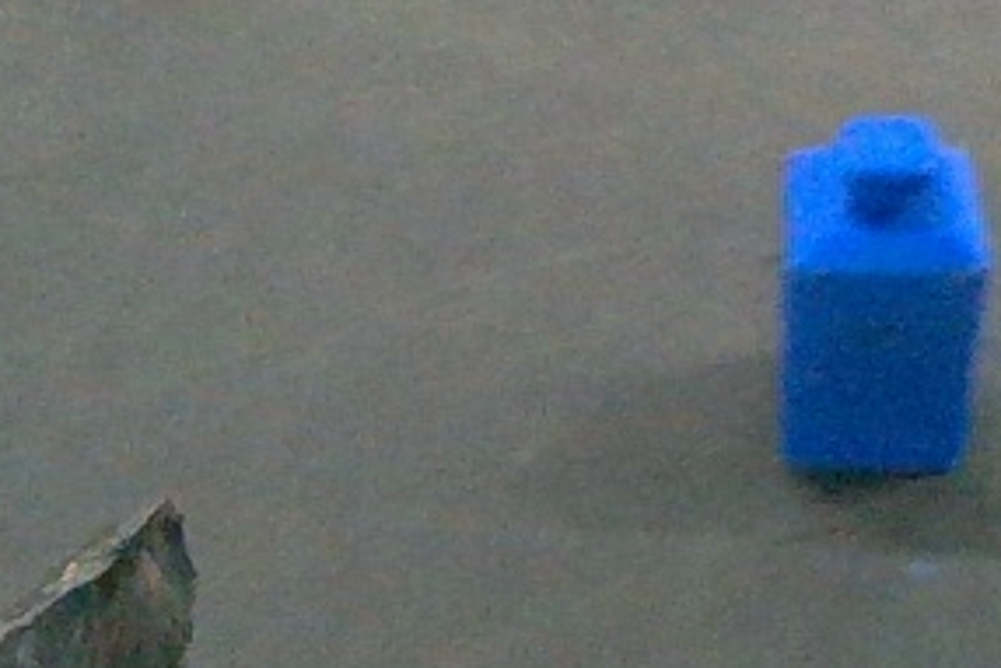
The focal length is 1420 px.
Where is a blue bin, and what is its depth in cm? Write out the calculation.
Pixel: (890, 260)
Edges: (782, 295), (985, 295)
Apparent size = 985 - 782 = 203 px
True size ~ 4.7 cm
Distance from the camera = focal length * true size / apparent size = 1420 * 4.7 / 203 = 32.9 cm
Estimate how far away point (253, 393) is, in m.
0.402
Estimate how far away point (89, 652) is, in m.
0.086
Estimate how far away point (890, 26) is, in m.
0.547
